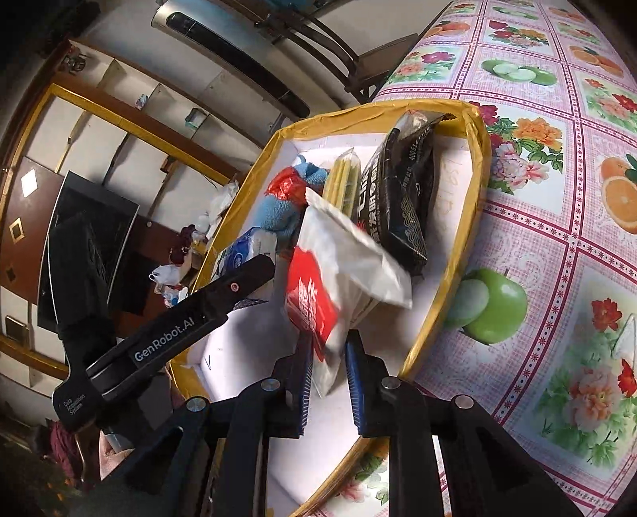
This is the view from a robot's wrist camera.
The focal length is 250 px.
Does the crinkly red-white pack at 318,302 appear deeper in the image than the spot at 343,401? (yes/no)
No
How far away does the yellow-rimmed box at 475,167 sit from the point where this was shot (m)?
It's roughly 0.096 metres from the lens.
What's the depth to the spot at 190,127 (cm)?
Depth: 136.3 centimetres.
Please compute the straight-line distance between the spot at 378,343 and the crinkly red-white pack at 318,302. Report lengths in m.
It comes to 0.056 metres.
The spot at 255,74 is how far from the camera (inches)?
Depth: 46.8 inches.
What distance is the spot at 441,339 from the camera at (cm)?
Estimated at 12.7 centimetres.
